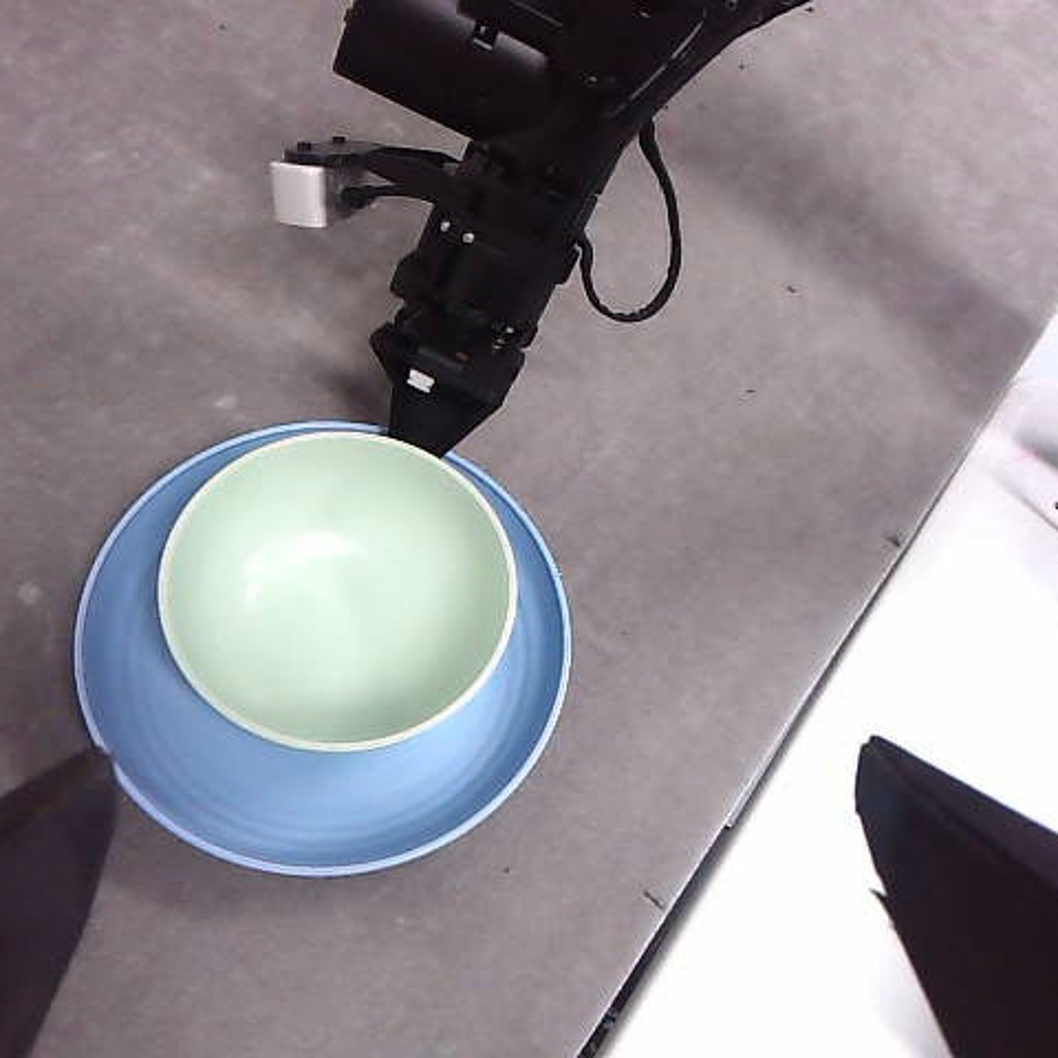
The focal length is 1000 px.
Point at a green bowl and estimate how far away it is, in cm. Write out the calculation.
Location: (338, 578)
Endpoints: (159, 590), (514, 590)
Size in the image = 514 − 159 = 355 px
Real size ≈ 13.7 cm
Depth = focal length × real size ÷ size in the image = 1000 × 13.7 ÷ 355 = 38.6 cm
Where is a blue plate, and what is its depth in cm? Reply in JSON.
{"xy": [256, 803], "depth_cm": 37.2}
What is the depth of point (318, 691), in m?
0.403
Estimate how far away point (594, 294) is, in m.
0.539
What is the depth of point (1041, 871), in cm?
8.7
